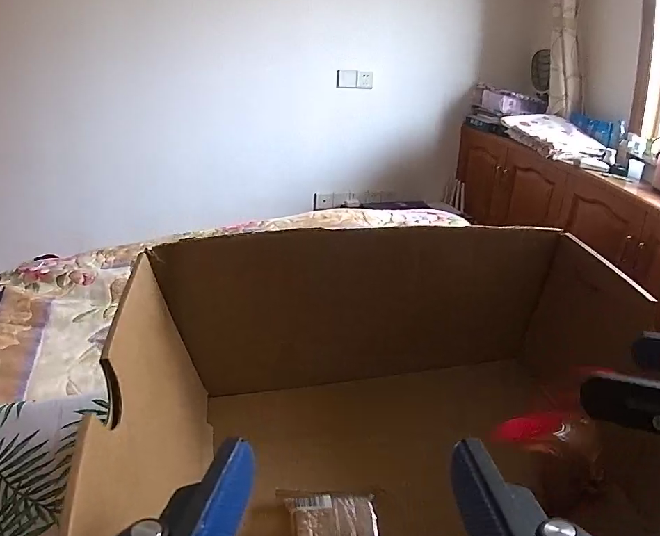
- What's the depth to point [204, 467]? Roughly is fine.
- It's roughly 23 cm from the lens.
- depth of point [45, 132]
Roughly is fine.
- Roughly 150 cm from the viewpoint.
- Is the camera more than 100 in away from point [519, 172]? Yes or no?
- no
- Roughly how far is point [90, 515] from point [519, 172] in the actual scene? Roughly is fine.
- That's roughly 189 cm.
